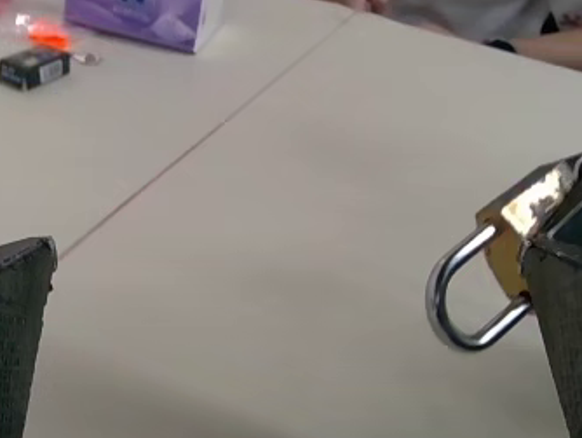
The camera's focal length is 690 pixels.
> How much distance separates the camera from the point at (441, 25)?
roughly 0.925 m
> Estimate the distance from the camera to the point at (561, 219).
roughly 0.145 m
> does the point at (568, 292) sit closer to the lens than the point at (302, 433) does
yep
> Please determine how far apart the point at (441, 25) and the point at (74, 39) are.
roughly 0.548 m
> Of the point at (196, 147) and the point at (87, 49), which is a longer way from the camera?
the point at (87, 49)
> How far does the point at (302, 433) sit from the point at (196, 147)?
roughly 0.224 m
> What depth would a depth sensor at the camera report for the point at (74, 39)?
roughly 0.538 m
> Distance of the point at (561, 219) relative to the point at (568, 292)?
roughly 0.056 m
